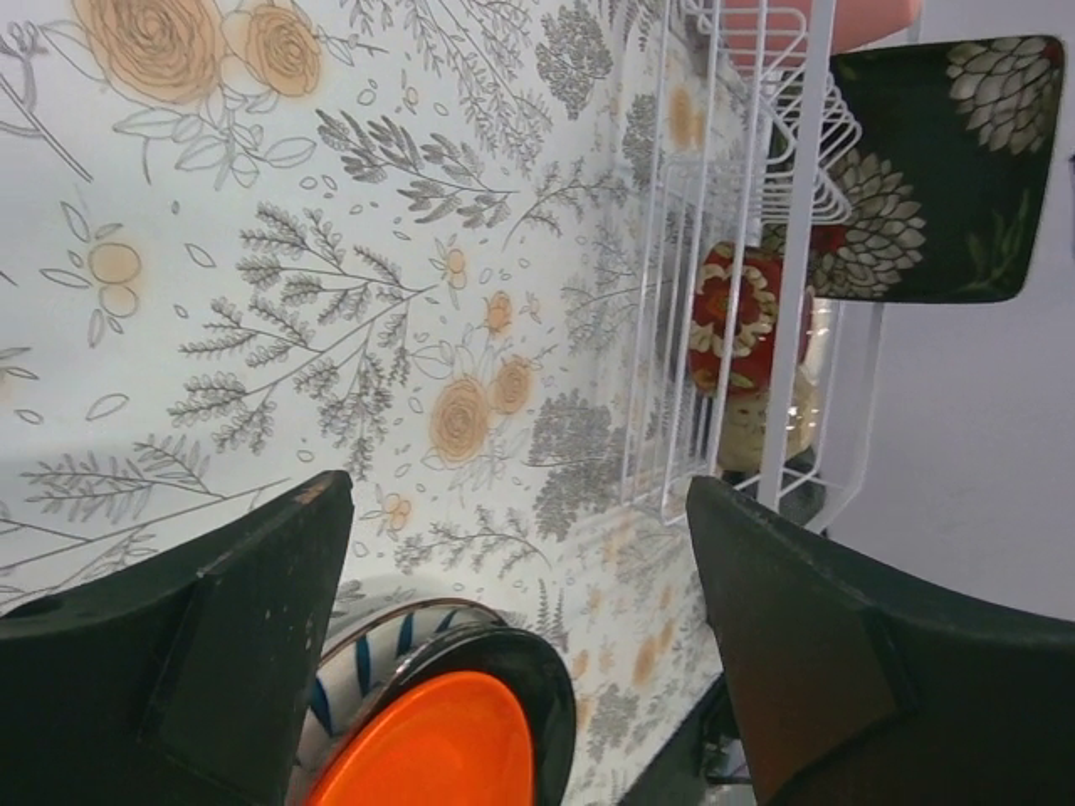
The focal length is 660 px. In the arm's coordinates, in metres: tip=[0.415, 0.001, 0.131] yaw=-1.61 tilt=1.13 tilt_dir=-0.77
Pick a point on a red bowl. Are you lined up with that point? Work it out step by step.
Red bowl: at (763, 267)
Going straight down, the gripper lands at: (241, 435)
Error right in the picture ~ 0.355 m
Error up in the picture ~ 0.072 m
Picture right, in the arm's axes = (cos(yaw), sin(yaw)) = (cos(-1.61), sin(-1.61)) = (-0.039, -0.999)
Picture up, in the arm's axes = (-sin(yaw), cos(yaw)) = (0.999, -0.039)
Move = error right * picture right + error up * picture up = 0.355 * (-0.039, -0.999) + 0.072 * (0.999, -0.039) = (0.058, -0.357) m
New position = tip + move = (0.415, 0.001) + (0.058, -0.357) = (0.473, -0.356) m
Distance to move = sqrt(0.058**2 + (-0.357)**2) = 0.362 m
Lined up (within 0.02 m)? 0.362 >= 0.02, so no
